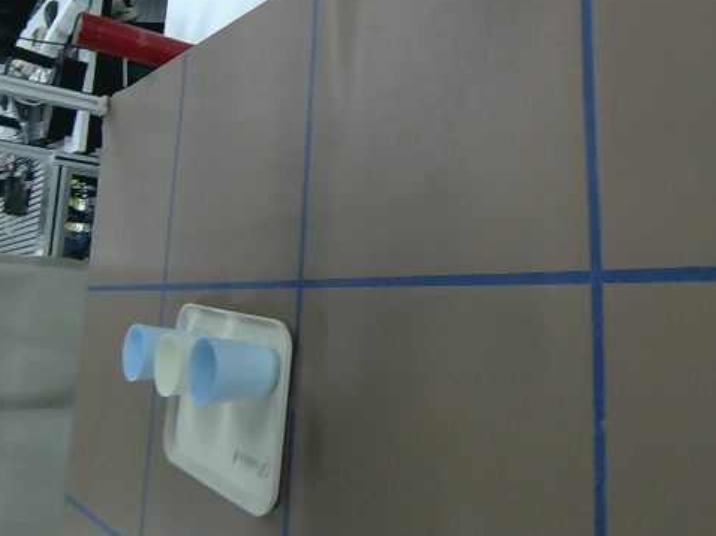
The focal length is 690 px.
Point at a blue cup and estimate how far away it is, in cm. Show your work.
Location: (228, 369)
Edge pixels: (189, 371), (279, 371)
Apparent size = 279 - 189 = 90 px
Actual size ≈ 10.4 cm
Depth = focal length · actual size / apparent size = 690 · 10.4 / 90 = 79.7 cm
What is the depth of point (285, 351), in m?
0.792
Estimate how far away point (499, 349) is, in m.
0.563
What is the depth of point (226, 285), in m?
0.942
